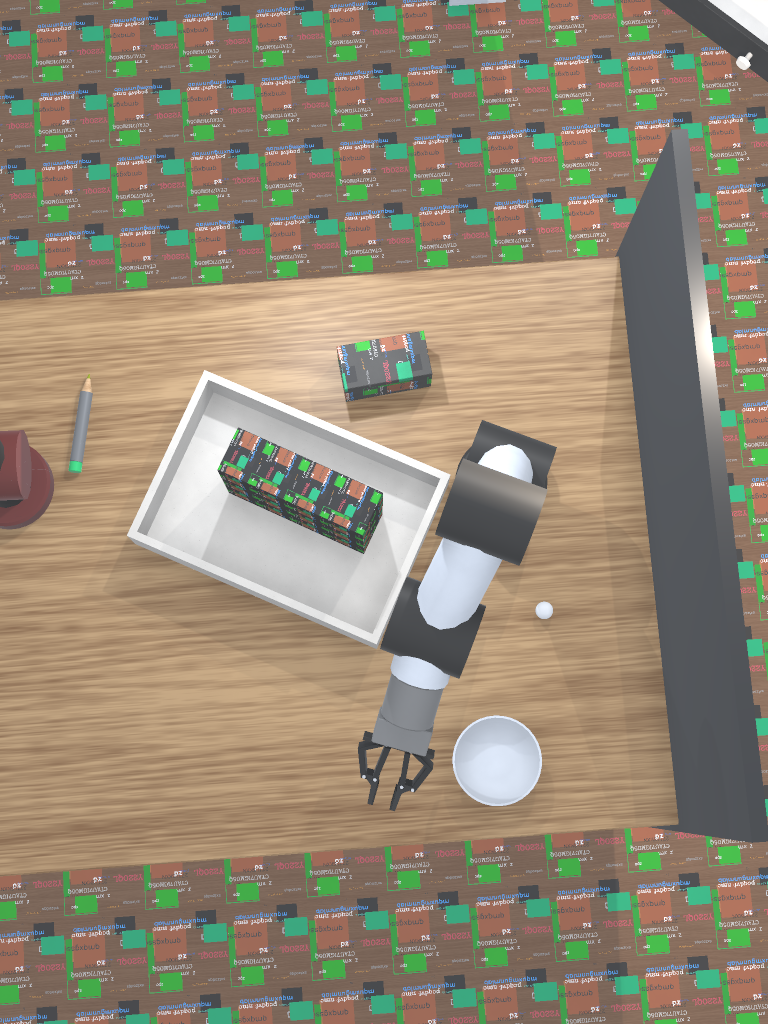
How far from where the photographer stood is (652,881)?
2.923 meters

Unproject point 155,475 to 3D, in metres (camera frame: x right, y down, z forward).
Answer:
(-0.321, -0.051, 2.191)

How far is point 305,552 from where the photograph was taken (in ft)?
7.368

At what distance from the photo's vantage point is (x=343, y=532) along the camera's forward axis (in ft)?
6.984

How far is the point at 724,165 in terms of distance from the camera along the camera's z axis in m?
3.169

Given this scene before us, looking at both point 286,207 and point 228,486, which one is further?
point 286,207

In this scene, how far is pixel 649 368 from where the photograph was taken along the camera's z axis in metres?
2.154

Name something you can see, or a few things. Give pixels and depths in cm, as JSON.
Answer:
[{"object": "ball", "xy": [544, 610], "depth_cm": 221.0}, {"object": "box", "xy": [301, 490], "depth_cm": 209.0}]

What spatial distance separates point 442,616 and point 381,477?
14.62 inches

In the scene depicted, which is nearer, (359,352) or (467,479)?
(467,479)

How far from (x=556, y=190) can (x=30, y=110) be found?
1084 mm

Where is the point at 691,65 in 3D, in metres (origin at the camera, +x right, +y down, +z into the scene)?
(0.632, -0.917, 3.207)

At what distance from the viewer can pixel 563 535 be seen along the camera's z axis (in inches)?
88.73

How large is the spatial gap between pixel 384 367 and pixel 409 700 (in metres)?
0.499

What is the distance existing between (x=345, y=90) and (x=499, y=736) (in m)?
1.562

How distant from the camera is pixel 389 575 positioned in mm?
2240

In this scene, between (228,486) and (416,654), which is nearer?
(416,654)

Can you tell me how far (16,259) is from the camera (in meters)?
3.131
